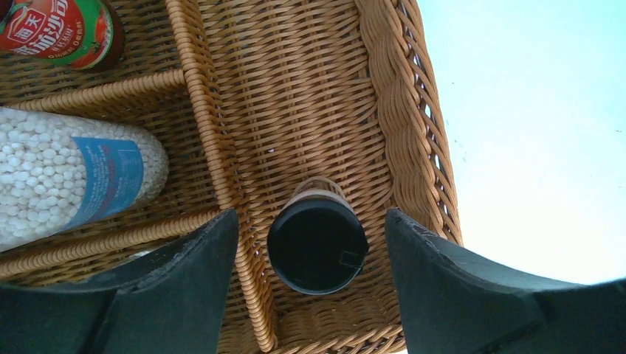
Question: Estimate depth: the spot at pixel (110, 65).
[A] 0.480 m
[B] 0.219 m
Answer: [B]

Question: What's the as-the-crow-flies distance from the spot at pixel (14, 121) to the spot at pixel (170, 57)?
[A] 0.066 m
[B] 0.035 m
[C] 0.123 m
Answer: [C]

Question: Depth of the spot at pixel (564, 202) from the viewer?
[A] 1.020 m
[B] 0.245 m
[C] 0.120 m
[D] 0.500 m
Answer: [B]

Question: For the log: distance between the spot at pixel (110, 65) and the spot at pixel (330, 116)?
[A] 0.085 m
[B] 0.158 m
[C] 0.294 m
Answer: [B]

